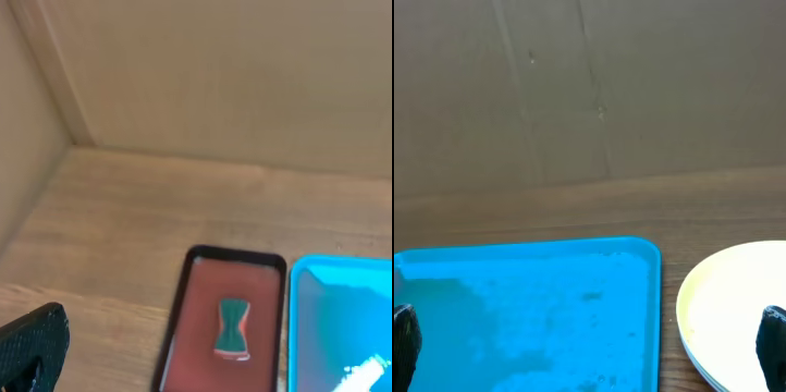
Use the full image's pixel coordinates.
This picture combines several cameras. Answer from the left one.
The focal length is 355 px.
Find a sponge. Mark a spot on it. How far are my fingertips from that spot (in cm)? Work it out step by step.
Where the fingertips would meet: pixel (238, 322), depth ≈ 9.5 cm
Sponge: pixel (233, 329), depth ≈ 58.2 cm
Forward = object depth - fingertip depth = 58.2 - 9.5 = 48.7 cm
Right of the fingertips ≈ -1.3 cm
Down from the fingertips ≈ 18.5 cm
Straight-line distance = √(forward² + right² + down²) = √(48.7² + (-1.3)² + 18.5²) = 52.1 cm
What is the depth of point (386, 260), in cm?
67.7
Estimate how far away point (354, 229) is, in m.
0.741
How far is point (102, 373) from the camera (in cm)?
56.8
